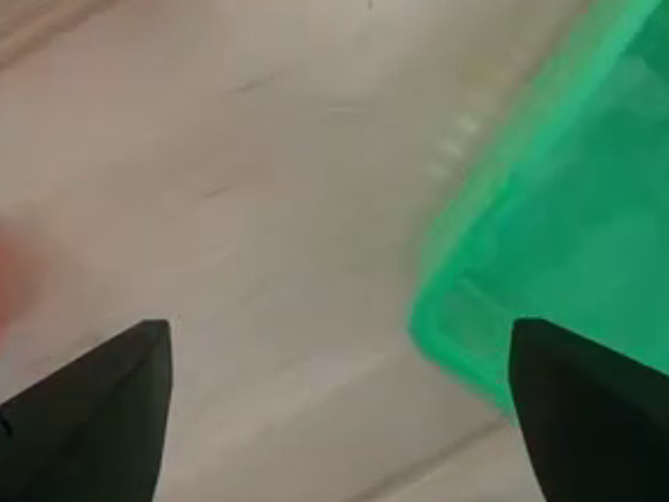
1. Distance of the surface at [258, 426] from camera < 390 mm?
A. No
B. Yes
B. Yes
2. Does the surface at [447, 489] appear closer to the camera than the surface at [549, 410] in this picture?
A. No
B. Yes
A. No
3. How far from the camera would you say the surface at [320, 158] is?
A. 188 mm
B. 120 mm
A. 188 mm
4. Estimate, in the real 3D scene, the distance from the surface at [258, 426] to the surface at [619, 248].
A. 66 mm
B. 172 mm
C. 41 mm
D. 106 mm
D. 106 mm
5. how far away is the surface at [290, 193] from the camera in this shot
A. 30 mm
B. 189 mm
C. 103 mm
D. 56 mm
B. 189 mm
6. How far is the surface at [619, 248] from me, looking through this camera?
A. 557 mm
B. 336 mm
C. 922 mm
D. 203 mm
D. 203 mm
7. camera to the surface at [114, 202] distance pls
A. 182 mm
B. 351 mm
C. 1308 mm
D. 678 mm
A. 182 mm
